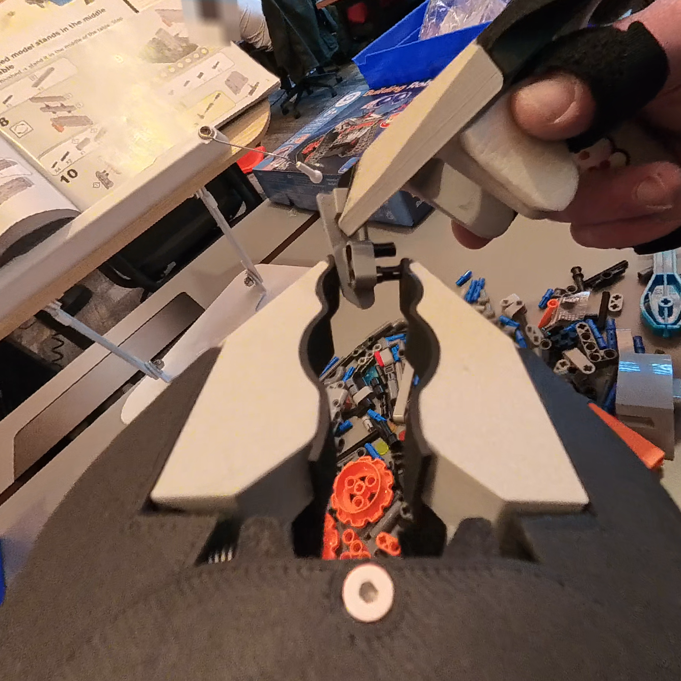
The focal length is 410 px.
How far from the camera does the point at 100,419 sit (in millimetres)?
464

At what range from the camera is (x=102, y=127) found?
0.308 meters

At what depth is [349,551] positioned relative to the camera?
23.5cm

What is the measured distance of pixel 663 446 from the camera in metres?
0.189

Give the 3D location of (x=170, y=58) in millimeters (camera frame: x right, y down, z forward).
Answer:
(-137, -231, 328)

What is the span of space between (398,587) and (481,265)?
1.041 ft

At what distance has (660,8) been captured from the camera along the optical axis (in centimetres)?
10.4

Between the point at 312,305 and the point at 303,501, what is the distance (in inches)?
1.94

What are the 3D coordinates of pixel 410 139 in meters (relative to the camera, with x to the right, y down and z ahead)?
(0.021, -0.059, 0.114)

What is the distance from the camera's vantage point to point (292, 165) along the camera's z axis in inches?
20.92

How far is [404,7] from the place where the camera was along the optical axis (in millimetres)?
2192

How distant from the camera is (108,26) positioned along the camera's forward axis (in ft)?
1.082

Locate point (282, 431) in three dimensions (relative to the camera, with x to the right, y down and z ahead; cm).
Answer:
(-1.0, 1.6, 7.7)

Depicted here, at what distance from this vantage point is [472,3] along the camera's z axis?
50.6cm

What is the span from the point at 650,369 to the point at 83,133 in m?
0.400
